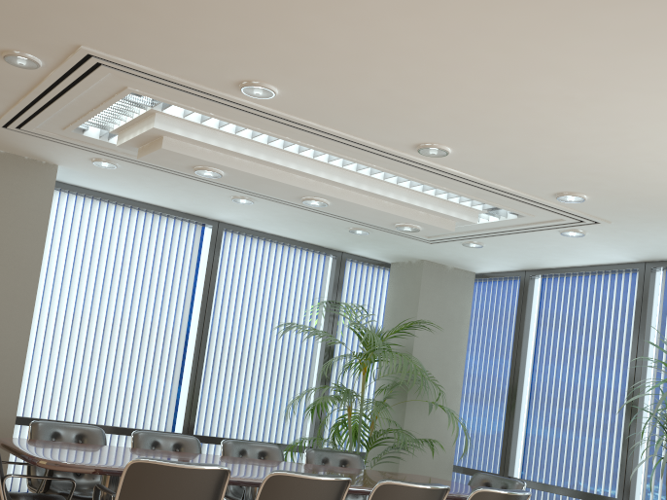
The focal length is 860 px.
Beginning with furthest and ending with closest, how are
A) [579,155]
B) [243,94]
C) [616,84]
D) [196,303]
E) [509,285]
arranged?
[509,285] → [196,303] → [579,155] → [243,94] → [616,84]

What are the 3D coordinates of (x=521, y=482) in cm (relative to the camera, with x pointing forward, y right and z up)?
(749, 164, -203)

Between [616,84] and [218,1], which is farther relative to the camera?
[616,84]

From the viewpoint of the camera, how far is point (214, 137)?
5929mm

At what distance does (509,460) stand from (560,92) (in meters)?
5.64

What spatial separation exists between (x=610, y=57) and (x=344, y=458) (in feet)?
16.6

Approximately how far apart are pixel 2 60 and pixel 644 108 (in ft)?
11.9

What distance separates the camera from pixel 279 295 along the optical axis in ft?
31.4

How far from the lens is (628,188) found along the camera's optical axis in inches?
239

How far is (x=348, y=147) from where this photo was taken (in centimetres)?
588

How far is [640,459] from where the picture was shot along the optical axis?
8.07 m

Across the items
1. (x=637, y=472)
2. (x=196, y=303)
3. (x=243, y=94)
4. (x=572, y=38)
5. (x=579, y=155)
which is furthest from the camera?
(x=196, y=303)

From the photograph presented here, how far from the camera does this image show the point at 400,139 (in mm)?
5631

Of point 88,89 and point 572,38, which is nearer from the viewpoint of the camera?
point 572,38

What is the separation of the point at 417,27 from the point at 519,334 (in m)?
6.07

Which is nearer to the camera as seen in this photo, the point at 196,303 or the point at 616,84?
the point at 616,84

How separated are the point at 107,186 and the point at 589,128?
473 cm

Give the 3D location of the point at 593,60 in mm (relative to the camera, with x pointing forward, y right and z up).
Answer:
(4135, 1206, 874)

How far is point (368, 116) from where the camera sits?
5263mm

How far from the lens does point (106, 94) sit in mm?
5457

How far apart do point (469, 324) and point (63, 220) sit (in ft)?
15.6

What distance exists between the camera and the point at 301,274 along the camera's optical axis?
384 inches

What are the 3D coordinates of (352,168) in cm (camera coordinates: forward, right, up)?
(651, 14, 60)
